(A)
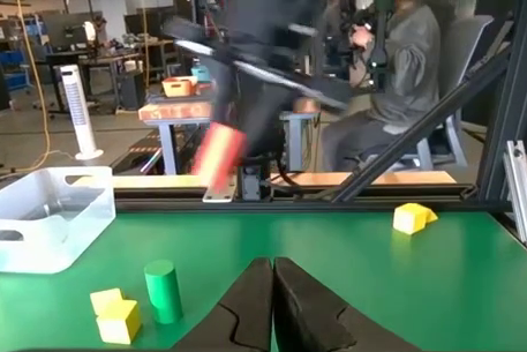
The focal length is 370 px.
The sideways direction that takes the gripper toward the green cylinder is left.
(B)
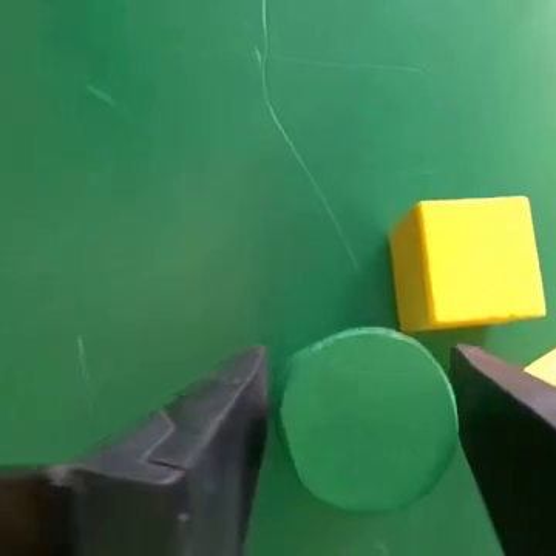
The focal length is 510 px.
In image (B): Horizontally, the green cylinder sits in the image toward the right.
